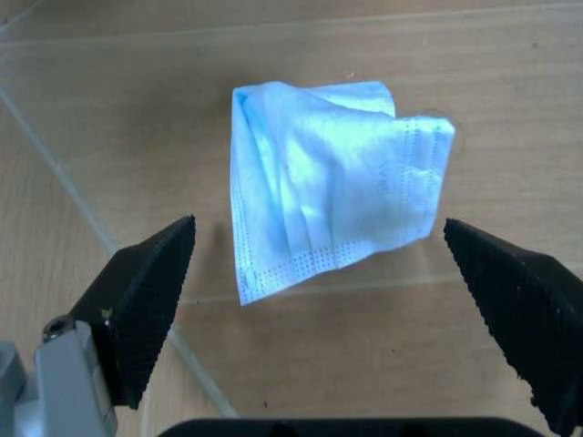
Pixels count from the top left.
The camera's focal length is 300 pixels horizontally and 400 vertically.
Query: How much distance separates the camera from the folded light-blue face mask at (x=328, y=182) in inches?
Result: 5.2 in.
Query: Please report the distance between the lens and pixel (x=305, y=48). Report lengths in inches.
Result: 7.4 in.
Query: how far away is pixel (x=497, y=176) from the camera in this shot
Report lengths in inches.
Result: 6.0 in.
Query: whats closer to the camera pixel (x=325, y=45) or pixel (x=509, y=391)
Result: Pixel (x=509, y=391).
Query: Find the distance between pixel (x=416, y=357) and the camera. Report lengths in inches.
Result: 5.2 in.
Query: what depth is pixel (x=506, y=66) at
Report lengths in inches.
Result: 7.0 in.
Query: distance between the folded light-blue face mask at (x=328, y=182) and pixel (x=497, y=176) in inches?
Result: 3.7 in.
